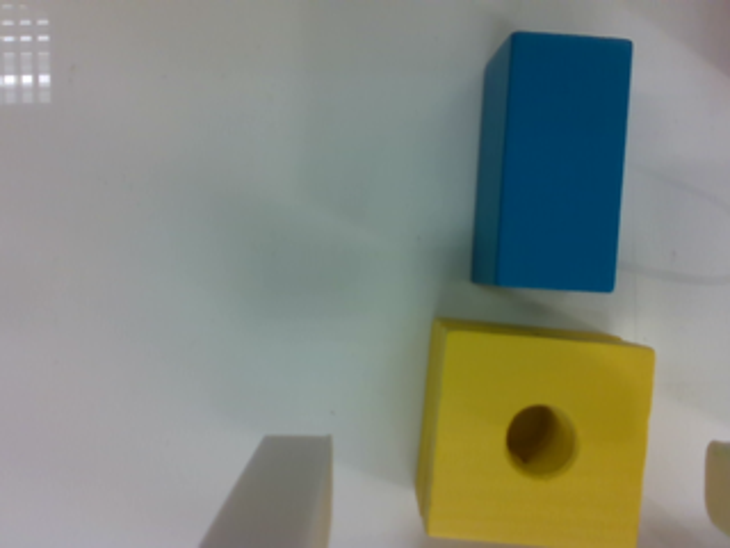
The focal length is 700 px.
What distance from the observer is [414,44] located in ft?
0.628

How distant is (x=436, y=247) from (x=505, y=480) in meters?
0.064

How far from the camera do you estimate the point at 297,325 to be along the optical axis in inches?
7.65

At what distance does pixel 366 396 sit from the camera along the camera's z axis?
7.70 inches

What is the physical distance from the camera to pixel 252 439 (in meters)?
0.195

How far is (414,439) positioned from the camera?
0.645ft

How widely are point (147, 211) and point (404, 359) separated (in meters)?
0.082

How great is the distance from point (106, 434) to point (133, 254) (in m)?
0.050

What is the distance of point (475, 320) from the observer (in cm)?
19.5

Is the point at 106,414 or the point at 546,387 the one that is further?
the point at 106,414

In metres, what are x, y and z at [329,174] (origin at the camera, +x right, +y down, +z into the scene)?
(-0.010, -0.027, 0.193)

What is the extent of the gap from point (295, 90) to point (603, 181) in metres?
0.084

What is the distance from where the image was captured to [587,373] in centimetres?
16.7

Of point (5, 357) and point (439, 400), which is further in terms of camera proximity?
point (5, 357)

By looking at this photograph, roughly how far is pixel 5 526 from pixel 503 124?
172mm

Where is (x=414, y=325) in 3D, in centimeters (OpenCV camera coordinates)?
(1.3, 1.5, 19.5)

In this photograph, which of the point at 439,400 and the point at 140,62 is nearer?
the point at 439,400

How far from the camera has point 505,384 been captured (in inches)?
6.59

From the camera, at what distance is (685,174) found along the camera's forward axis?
195 millimetres

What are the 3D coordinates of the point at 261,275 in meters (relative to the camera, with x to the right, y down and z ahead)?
(-0.029, 0.001, 0.194)

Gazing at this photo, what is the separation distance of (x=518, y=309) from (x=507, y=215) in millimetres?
38
